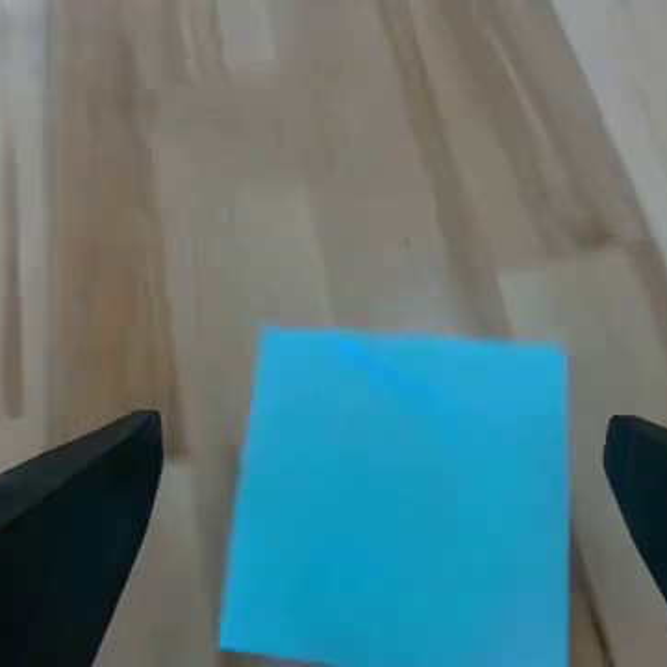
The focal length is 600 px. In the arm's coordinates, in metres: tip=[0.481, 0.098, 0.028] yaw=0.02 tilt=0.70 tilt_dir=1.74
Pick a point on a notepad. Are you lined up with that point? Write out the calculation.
Notepad: pixel (393, 491)
Going straight down, the gripper lands at: (405, 469)
Offset right in the image ≈ -0.003 m
Offset up in the image ≈ -0.005 m
Image right, in the arm's axes = (cos(yaw), sin(yaw)) = (cos(0.02), sin(0.02)) = (1.000, 0.020)
Image up, in the arm's axes = (-sin(yaw), cos(yaw)) = (-0.020, 1.000)
Move = offset right · image right + offset up · image up = -0.003 · (1.000, 0.020) + (-0.005) · (-0.020, 1.000) = (-0.003, -0.005) m
Goal = tip + move = (0.481, 0.098) + (-0.003, -0.005) = (0.478, 0.093) m
Length of the move = √((-0.003)² + (-0.005)²) = 0.006 m
Lined up (within 0.02 m)? 0.006 < 0.02, so yes
